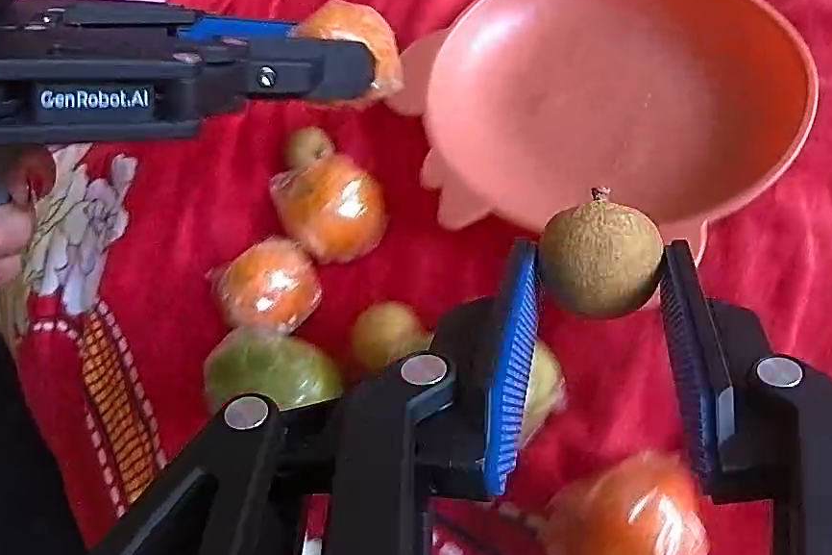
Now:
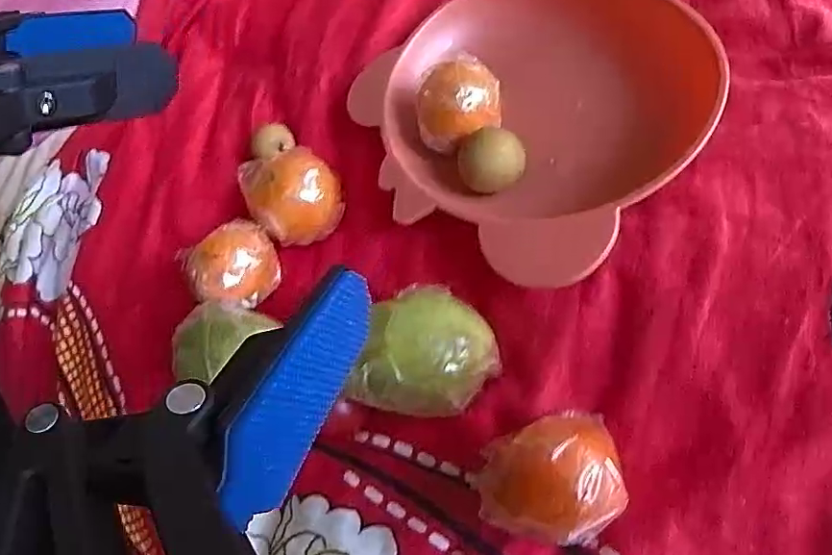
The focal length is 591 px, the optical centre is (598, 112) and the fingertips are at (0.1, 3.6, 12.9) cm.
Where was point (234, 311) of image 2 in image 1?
[270, 337]
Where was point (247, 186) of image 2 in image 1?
[282, 199]
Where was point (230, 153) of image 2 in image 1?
[262, 161]
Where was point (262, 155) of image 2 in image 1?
[298, 164]
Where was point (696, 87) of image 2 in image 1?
[780, 86]
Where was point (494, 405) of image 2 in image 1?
[558, 444]
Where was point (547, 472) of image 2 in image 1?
[626, 531]
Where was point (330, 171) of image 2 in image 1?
[373, 181]
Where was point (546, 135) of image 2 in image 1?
[616, 139]
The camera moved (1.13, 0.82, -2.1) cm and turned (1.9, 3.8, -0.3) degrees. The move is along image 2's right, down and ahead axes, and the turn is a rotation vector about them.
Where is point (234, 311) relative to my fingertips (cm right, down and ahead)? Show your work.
In image 1: (270, 337)
Lens distortion: significant, but it mostly cancels in the depth
Corrected for the turn = (270, 337) rotated by (-1.9, -3.8, 0.3) degrees = (210, 368)
Shift in y = 368 − 311 = 57 px
Pixels from centre = 368 − 112 = 256 px
Depth = (focal length × move down − pixels from centre × move ahead) / shift = (591 × 0.82 − 256 × (-2.1)) / 57 = (484.62 − (-537.6)) / 57 = 1022.22 / 57 = 17.9 cm
Right of the camera ≈ -13.4 cm
Down from the camera ≈ 7.3 cm
Offset = (right, down, depth) − fingertips = (-13.4, 7.3, 17.9) − (0.1, 3.6, 12.9) = (-13.5, 3.7, 5.0) cm
Between the fingers? no
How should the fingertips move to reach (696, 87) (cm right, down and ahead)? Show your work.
In image 1: (780, 86)
Lens distortion: too large to triangulate
Estimated depth ≈ 23.3 cm
Right of the camera = (x − centre x) × depth / focal length = (696 − 598) × 23.3 / 591 = 3.9 cm
Down from the camera = (y − centre y) × depth / focal length = (87 − 112) × 23.3 / 591 = -1.0 cm
Offset = (right, down, depth) − fingertips = (3.9, -1.0, 23.3) − (0.1, 3.6, 12.9) = (3.8, -4.6, 10.4) cm
Between the fingers? no
